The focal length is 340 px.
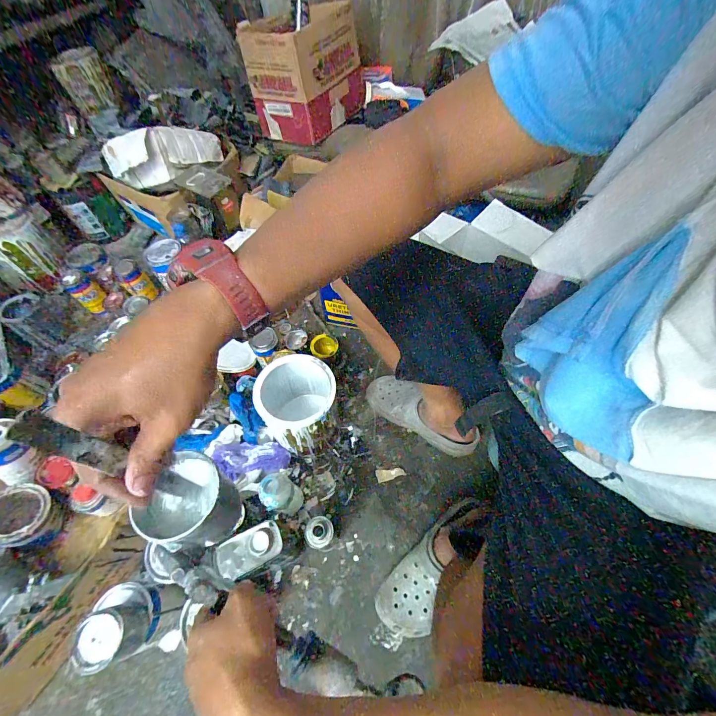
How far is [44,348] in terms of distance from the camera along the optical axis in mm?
941

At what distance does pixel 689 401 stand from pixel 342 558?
66.4cm

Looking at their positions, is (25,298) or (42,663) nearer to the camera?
(42,663)

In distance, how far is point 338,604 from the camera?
65.5cm

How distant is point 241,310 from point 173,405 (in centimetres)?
7.6

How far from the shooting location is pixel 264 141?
1182mm

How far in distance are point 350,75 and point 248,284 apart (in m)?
1.237

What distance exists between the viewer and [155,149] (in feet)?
3.106

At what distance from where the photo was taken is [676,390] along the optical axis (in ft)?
0.699

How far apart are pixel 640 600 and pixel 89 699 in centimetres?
87.4

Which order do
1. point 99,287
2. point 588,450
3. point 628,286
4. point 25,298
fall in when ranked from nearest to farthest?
1. point 628,286
2. point 588,450
3. point 25,298
4. point 99,287

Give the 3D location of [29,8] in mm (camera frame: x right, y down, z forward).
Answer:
(-1045, -1113, 1070)

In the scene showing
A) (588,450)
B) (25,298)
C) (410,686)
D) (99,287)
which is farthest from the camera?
(99,287)

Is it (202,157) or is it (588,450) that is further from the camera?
(202,157)

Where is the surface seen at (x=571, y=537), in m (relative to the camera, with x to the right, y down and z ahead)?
(0.187, 0.157, 0.295)

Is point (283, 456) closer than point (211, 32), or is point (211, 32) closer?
point (283, 456)

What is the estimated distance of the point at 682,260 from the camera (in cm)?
19.8

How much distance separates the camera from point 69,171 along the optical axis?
1040mm

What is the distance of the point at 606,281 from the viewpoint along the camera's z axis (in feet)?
0.798

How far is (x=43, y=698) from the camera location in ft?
1.938

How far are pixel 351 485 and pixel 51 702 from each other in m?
0.634

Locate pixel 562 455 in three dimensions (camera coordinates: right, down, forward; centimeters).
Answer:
(21.3, 10.2, 35.1)

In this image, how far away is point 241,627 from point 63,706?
2.170 ft
